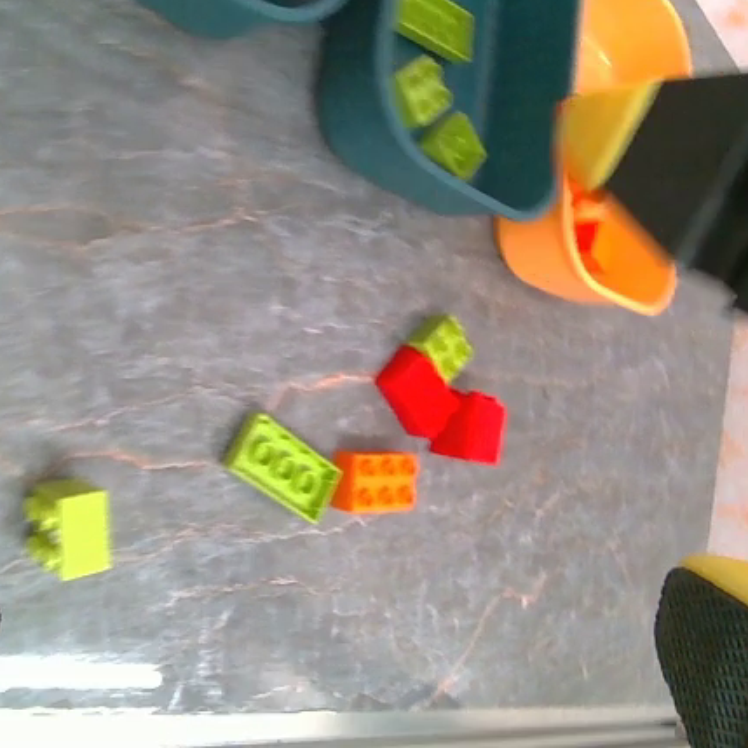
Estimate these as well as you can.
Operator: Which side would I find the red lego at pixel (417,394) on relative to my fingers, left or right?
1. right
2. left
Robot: 1. right
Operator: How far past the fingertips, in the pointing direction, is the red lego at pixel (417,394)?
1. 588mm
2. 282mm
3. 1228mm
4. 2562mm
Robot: 2. 282mm
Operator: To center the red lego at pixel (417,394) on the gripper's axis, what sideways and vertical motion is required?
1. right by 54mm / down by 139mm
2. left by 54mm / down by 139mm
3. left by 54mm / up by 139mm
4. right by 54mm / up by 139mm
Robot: 1. right by 54mm / down by 139mm
